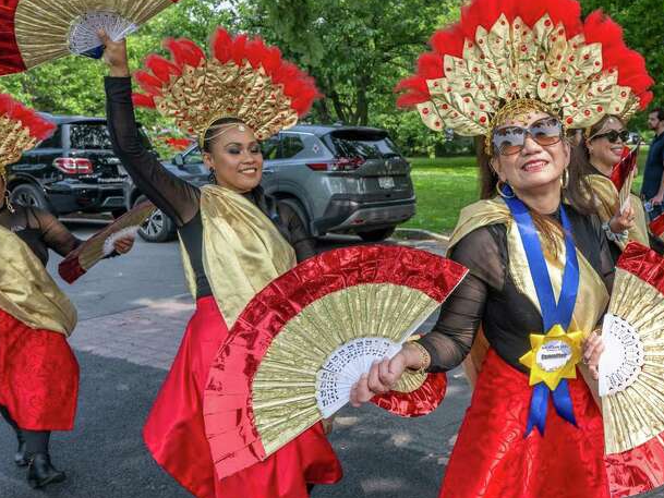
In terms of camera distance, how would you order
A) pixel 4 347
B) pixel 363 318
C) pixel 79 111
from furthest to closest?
pixel 79 111
pixel 4 347
pixel 363 318

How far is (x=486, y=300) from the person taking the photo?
210cm

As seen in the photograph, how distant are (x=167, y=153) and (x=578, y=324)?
44.7 feet

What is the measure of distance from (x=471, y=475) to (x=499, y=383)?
0.29 m

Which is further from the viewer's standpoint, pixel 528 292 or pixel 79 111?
pixel 79 111

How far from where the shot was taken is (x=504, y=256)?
2.05 m

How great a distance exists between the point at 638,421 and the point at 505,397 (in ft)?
1.51

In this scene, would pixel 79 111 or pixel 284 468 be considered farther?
pixel 79 111

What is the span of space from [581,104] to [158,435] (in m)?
2.03

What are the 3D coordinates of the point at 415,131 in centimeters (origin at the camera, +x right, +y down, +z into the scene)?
(306, -418, 2760)

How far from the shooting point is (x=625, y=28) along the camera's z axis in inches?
511

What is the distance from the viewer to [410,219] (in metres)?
12.6

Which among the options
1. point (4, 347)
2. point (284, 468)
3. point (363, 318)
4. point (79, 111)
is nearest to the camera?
point (363, 318)

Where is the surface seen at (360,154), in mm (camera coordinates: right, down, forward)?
(420, -1300, 10765)

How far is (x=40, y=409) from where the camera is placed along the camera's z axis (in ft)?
13.4

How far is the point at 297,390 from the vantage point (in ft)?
6.51

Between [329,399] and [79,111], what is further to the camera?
[79,111]

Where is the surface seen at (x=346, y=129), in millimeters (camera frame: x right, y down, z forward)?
(230, -1671, 10998)

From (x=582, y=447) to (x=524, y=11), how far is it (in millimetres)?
1235

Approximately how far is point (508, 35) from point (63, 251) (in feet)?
9.82

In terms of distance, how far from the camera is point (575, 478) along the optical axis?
211cm

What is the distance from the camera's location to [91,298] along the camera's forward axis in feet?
29.1

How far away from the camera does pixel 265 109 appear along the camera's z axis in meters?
3.13
